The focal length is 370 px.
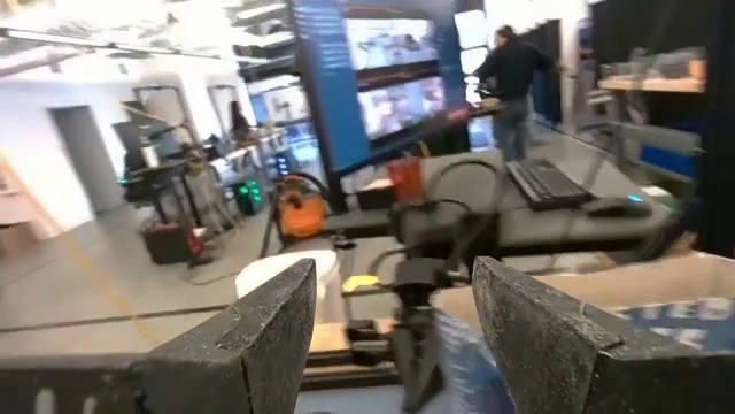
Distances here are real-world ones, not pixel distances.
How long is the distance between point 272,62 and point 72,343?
3.680m

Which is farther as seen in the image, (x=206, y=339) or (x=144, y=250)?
(x=144, y=250)

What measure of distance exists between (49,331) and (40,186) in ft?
9.604

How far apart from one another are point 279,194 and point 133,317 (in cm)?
148.3

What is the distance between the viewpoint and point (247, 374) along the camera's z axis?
6.0cm

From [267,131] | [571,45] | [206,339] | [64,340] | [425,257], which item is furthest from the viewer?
[267,131]

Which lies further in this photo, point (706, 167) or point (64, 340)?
point (64, 340)

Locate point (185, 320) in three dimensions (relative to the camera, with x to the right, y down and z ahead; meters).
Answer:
(-1.302, 0.771, 2.600)

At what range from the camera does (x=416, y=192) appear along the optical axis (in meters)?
0.874

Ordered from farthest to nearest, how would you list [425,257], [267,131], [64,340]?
[267,131] > [64,340] > [425,257]

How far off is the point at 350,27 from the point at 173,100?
4.602m

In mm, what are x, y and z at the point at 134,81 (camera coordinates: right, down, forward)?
(-3062, -1685, 4786)

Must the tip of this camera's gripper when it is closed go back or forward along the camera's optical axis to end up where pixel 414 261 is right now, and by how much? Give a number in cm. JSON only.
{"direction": "forward", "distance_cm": 29.9}

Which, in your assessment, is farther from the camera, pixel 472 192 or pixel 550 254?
pixel 472 192

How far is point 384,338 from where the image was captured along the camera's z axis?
0.427m

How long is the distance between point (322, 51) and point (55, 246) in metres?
6.202

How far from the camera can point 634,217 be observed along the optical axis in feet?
2.544

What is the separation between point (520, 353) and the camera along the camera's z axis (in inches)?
3.34

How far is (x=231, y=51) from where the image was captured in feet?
15.353

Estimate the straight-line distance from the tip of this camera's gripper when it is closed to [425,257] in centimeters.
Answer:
33.5

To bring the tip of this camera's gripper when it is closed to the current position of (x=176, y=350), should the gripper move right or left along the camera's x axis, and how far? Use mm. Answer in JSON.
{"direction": "left", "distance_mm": 40}

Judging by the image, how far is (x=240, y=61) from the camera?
15.534 feet

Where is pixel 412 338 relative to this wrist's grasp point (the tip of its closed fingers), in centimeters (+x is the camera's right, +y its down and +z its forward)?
(3.2, 10.9, 26.1)

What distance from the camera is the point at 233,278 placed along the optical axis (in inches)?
120.84

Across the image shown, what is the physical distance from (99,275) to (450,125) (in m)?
4.138

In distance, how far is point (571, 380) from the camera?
67 millimetres

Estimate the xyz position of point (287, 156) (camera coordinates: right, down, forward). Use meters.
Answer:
(-1.064, -0.691, 4.792)
